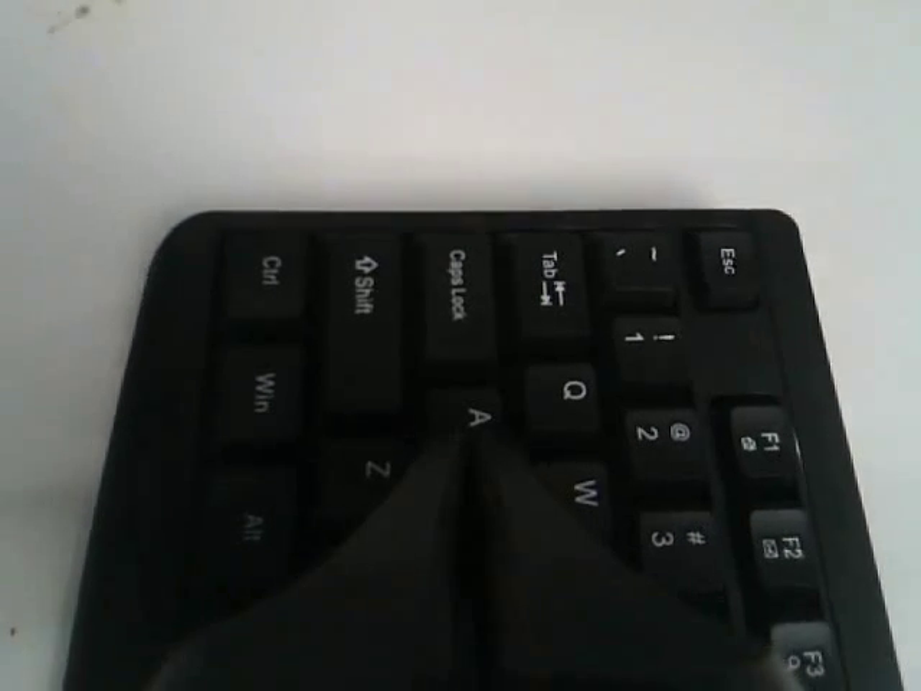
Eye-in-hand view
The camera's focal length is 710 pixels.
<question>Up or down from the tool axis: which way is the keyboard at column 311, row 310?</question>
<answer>Move up.</answer>
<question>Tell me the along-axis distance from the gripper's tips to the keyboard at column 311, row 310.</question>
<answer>3.0 cm.</answer>
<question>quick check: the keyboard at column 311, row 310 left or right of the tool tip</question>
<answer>Should be left.</answer>
